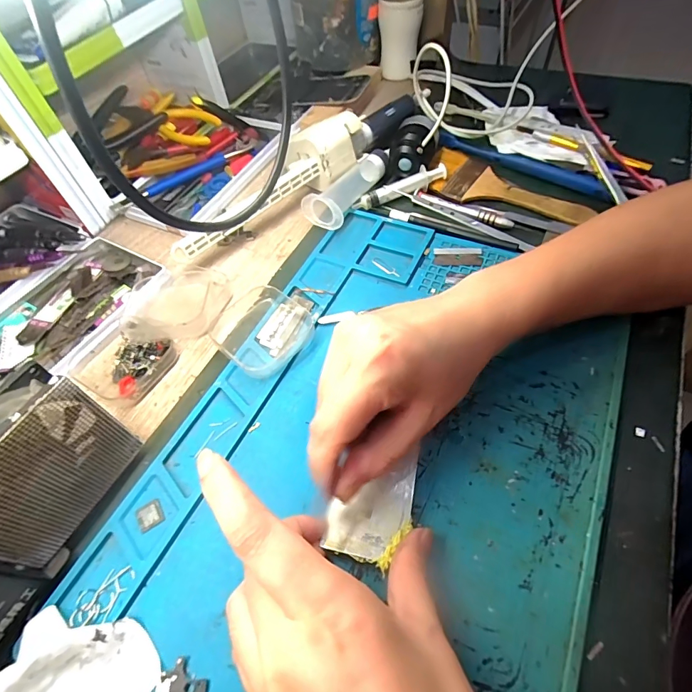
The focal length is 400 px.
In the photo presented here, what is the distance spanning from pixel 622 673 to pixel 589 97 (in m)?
0.519

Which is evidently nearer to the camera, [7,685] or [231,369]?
[7,685]

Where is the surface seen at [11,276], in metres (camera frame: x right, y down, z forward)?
(-0.283, -0.059, 0.341)

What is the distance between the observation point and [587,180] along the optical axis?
1.194 ft

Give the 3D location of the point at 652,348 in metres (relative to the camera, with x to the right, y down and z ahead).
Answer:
(0.209, 0.002, 0.276)

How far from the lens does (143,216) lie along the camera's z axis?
16.12 inches

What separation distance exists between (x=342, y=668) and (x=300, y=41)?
0.641 metres

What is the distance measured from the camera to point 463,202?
37.7cm

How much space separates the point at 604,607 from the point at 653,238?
0.202 metres

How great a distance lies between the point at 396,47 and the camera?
1.676 ft

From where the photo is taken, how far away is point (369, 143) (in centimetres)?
41.1

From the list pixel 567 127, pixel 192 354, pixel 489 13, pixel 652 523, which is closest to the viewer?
pixel 652 523

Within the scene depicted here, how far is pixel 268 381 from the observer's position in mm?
280

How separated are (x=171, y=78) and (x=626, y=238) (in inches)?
20.24

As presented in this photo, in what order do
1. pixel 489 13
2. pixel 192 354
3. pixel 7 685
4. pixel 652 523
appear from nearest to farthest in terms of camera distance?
pixel 7 685 < pixel 652 523 < pixel 192 354 < pixel 489 13

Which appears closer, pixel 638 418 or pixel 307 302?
pixel 638 418

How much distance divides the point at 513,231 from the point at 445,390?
0.685ft

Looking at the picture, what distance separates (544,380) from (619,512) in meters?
0.085

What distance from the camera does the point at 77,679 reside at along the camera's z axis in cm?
19.3

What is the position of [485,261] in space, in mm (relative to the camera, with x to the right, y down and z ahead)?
(116, -70, 334)

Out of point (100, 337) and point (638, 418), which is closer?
point (638, 418)

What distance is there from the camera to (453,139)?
426 mm

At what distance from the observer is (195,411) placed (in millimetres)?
272
